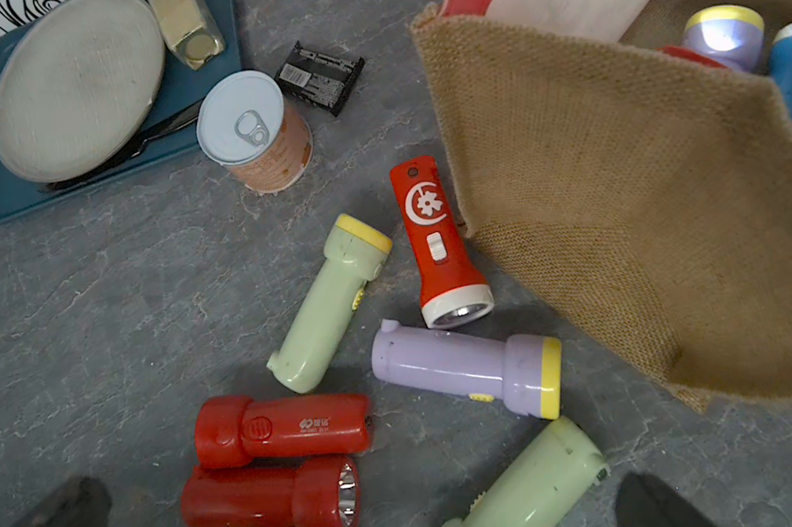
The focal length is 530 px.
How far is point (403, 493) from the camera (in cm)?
35.4
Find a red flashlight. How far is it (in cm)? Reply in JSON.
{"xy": [304, 500], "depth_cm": 33.0}
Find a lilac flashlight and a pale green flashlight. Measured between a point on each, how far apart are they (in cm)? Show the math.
Lilac flashlight: pixel (430, 359), depth ≈ 34.0 cm
Pale green flashlight: pixel (357, 248), depth ≈ 36.9 cm
Gap in the image plane ≈ 8.0 cm
Depth gap = 36.9 - 34.0 = 2.9 cm
Straight-line distance = √(gap in the image plane² + depth gap²) = √(8.0² + 2.9²) = 8.5 cm
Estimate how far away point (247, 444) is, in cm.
35.6
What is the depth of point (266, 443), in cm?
35.3
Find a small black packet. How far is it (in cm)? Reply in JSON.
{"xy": [315, 75], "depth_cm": 46.0}
